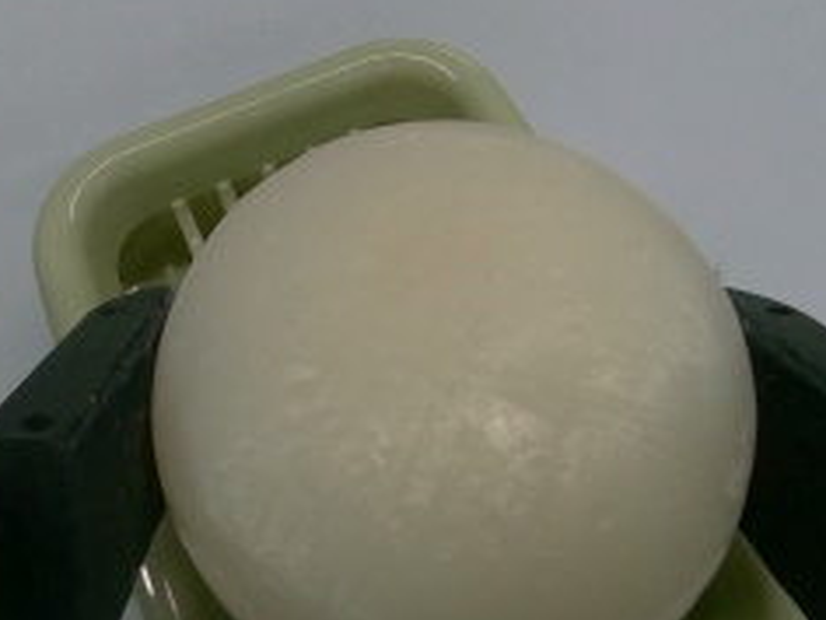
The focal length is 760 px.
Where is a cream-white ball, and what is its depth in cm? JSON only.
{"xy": [453, 404], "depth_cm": 6.9}
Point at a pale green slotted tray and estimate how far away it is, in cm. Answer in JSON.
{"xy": [148, 190], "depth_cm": 13.2}
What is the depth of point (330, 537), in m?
0.067
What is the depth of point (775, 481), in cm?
8.0
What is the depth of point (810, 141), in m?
0.163
